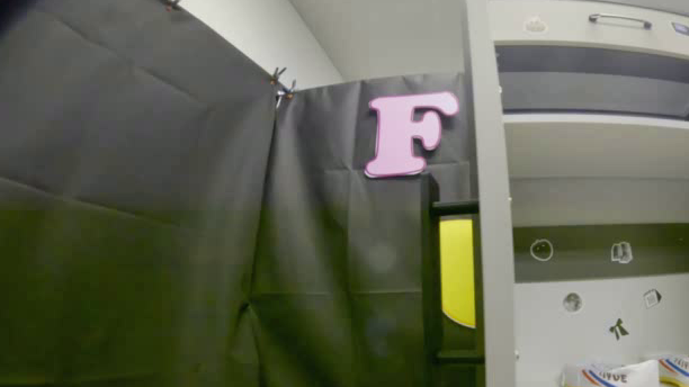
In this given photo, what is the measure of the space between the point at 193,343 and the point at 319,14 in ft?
8.272

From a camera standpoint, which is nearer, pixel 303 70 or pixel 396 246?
pixel 396 246

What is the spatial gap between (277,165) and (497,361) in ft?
3.896

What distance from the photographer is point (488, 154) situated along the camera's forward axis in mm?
183

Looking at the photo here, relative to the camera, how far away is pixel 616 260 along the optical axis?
1.855 feet

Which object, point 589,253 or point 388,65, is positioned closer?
point 589,253

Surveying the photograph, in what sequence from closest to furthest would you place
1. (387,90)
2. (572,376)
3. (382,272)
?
(572,376) → (382,272) → (387,90)

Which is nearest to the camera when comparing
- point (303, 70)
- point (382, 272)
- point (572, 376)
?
point (572, 376)

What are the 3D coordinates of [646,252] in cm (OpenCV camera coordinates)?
(61.5, 11.4, 54.1)

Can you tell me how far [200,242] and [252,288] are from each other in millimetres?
266

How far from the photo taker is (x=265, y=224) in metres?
1.180

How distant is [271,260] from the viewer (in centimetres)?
111.8

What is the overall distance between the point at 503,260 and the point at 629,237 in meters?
0.647

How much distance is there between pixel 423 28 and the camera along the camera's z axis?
245.9 cm

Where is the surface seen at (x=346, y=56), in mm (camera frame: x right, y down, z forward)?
(-67, -1331, 2926)

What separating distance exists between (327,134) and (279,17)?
1506mm

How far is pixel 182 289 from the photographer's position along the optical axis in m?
0.853

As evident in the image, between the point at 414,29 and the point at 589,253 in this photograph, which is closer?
the point at 589,253

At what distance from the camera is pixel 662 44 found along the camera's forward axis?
1.288ft

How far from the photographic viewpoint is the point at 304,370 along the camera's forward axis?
953 millimetres

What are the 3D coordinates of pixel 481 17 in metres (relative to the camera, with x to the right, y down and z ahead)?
(0.084, -0.152, 0.223)

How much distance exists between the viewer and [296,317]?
1021 millimetres

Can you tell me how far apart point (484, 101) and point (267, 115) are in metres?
1.251
